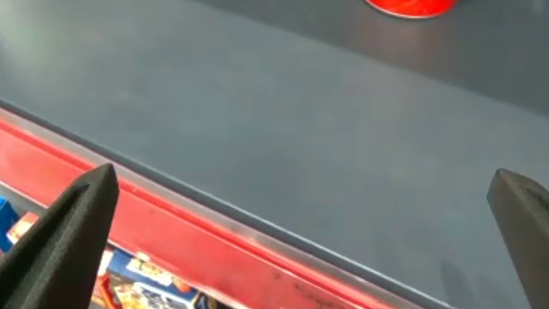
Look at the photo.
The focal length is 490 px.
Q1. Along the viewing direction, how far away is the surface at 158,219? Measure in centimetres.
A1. 21.8

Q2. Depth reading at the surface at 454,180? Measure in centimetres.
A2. 20.5

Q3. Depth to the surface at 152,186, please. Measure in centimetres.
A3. 21.0

